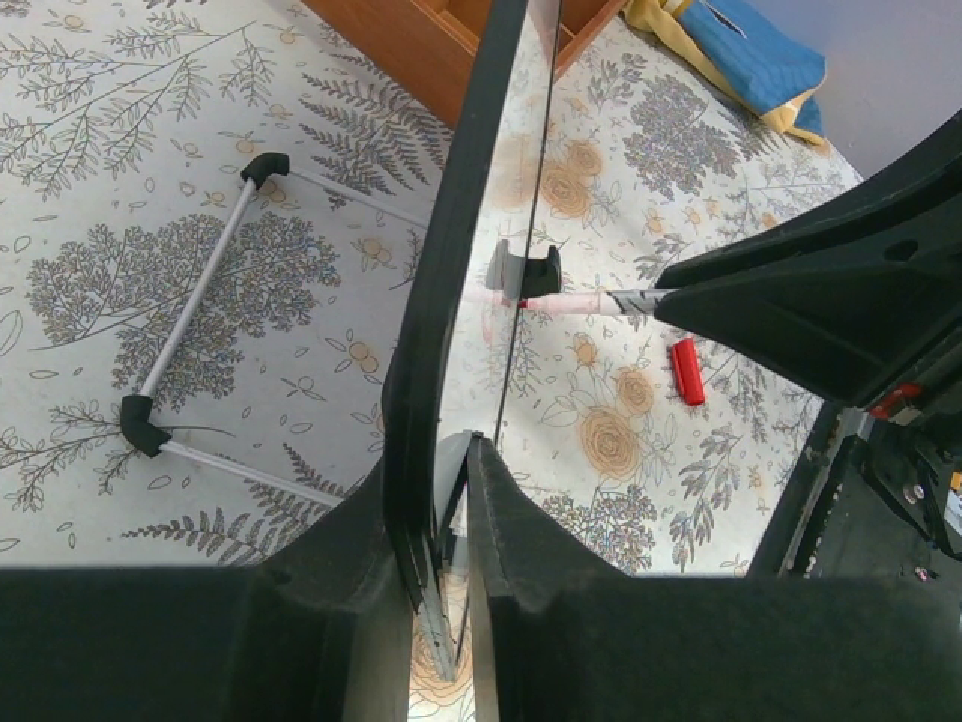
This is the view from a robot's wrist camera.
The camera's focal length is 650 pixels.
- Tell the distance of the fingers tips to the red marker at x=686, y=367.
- 282 millimeters
